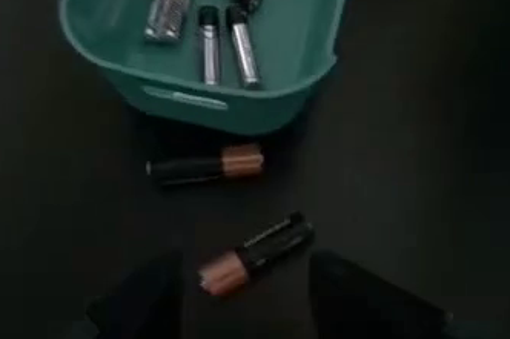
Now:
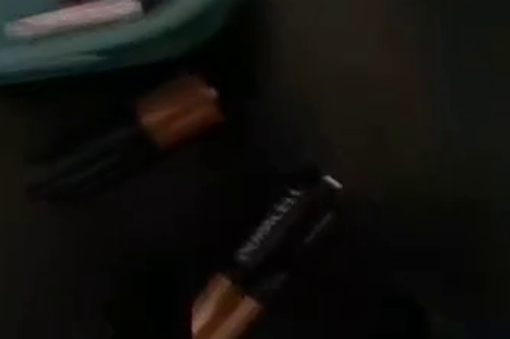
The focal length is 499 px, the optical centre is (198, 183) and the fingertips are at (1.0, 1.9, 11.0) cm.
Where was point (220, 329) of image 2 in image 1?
[222, 281]
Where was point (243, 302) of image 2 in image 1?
[239, 270]
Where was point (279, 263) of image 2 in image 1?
[264, 255]
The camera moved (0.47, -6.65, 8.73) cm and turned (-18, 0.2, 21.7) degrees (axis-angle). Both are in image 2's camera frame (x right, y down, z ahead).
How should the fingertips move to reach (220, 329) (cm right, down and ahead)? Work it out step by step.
Match in image 1: (222, 281)
Lens distortion: small
Corrected for the turn = (222, 281) rotated by (18, -0.2, -21.7) degrees = (225, 111)
Parallax in y = 111 - 329 = -218 px
Pixels from centre = 111 - 183 = -72 px
Depth = (focal length × move down - pixels from centre × move ahead) / parallax = (499 × (-6.65) - (-72) × 8.73) / (-218) = (-3318.35 - (-628.56)) / (-218) = -2689.79 / (-218) = 12.3 cm
Right of the camera = (x - centre x) × depth / focal length = (220 - 198) × 12.3 / 499 = 0.5 cm
Down from the camera = (y - centre y) × depth / focal length = (329 - 183) × 12.3 / 499 = 3.6 cm
Offset = (right, down, depth) - fingertips = (0.5, 3.6, 12.3) - (1.0, 1.9, 11.0) = (-0.5, 1.7, 1.3) cm
Between the fingers? no
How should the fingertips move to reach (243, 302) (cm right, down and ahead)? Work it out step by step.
Match in image 1: (239, 270)
Lens distortion: small
Corrected for the turn = (239, 270) rotated by (18, -0.2, -21.7) degrees = (237, 95)
Parallax in y = 95 - 302 = -207 px
Pixels from centre = 95 - 183 = -88 px
Depth = (focal length × move down - pixels from centre × move ahead) / parallax = (499 × (-6.65) - (-88) × 8.73) / (-207) = (-3318.35 - (-768.24)) / (-207) = -2550.11 / (-207) = 12.3 cm
Right of the camera = (x - centre x) × depth / focal length = (243 - 198) × 12.3 / 499 = 1.1 cm
Down from the camera = (y - centre y) × depth / focal length = (302 - 183) × 12.3 / 499 = 2.9 cm
Offset = (right, down, depth) - fingertips = (1.1, 2.9, 12.3) - (1.0, 1.9, 11.0) = (0.1, 1.0, 1.3) cm
Between the fingers? maybe
